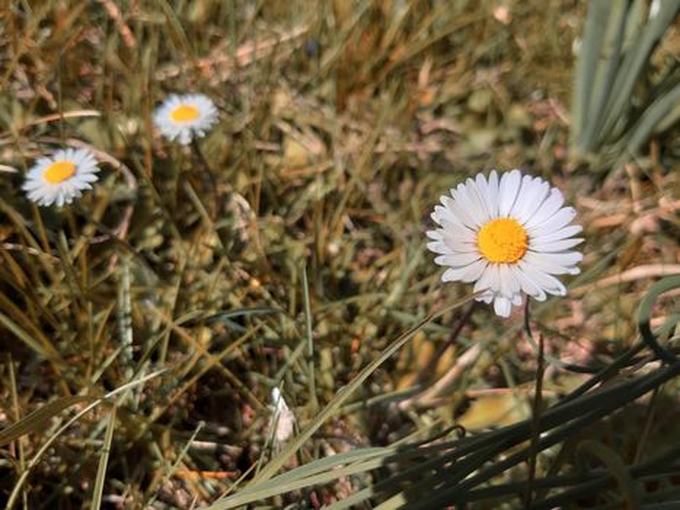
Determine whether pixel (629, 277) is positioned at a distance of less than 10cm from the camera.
no

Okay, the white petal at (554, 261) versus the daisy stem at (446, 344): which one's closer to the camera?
Going with the white petal.

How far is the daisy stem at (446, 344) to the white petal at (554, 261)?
I'd say 3.1cm.

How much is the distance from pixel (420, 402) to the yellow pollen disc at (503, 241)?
That's roughly 4.4cm.

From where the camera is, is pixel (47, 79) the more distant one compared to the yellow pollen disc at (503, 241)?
yes

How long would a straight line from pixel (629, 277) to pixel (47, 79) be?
~12.4cm

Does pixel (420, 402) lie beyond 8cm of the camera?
yes

